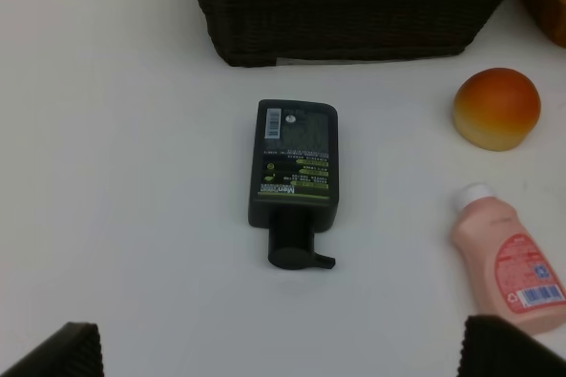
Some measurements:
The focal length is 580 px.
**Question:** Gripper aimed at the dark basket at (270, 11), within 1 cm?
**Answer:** no

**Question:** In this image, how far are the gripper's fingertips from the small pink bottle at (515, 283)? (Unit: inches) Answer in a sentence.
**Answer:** The distance from the fingertips to the small pink bottle at (515, 283) is 12 in.

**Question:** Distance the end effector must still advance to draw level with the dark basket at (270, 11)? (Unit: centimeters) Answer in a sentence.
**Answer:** In the gripper's forward direction, the gap from the tips to the dark basket at (270, 11) measures 39 cm.

